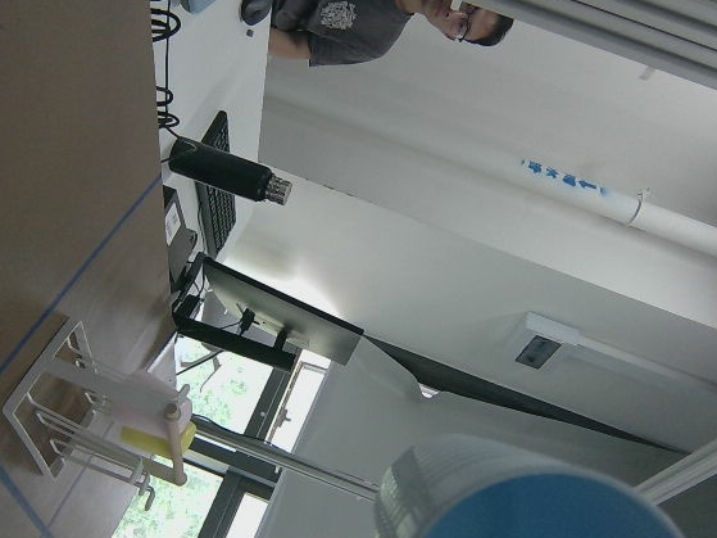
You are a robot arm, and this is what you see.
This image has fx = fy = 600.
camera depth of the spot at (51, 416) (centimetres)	69
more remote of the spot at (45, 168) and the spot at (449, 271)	spot at (449, 271)
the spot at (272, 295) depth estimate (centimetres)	106
